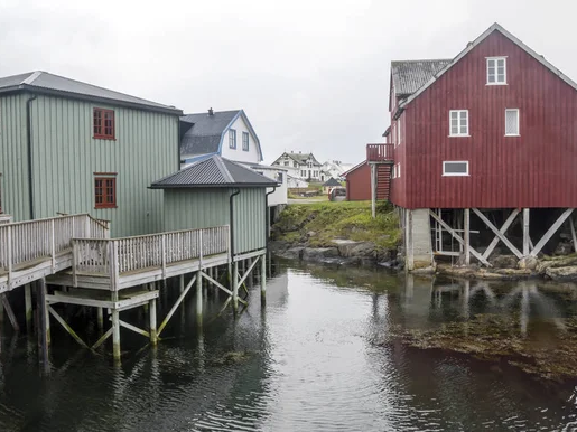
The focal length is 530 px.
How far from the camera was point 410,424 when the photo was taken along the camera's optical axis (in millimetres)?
11220

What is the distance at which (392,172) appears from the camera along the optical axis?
36.0 m

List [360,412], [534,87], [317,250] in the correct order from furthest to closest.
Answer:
[317,250], [534,87], [360,412]

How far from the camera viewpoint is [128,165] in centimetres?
2178

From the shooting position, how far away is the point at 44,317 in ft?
46.7

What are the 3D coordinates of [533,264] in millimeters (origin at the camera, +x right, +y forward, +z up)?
(12413, 27464, -2469)

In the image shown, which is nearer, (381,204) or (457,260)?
(457,260)

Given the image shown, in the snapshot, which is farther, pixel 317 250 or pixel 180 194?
pixel 317 250

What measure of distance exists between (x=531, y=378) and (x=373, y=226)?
21528 mm

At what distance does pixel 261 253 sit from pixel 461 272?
11.5 metres

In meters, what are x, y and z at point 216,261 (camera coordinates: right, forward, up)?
(-2.60, 19.25, -1.64)

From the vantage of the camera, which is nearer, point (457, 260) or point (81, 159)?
point (81, 159)

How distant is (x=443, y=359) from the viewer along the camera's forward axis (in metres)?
15.1

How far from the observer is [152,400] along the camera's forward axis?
12.3m

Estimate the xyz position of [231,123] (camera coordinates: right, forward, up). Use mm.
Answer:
(-4162, 38691, 6724)

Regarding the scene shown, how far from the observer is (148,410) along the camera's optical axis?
11.8m

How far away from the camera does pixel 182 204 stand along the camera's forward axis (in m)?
20.4

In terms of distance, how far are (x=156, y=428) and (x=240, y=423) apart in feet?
5.76

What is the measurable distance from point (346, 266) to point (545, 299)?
11.5 metres

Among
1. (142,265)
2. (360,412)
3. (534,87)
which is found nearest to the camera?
(360,412)

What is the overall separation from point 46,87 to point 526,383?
56.5ft

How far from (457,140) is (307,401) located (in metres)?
19.0

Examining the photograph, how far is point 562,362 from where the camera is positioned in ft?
48.5
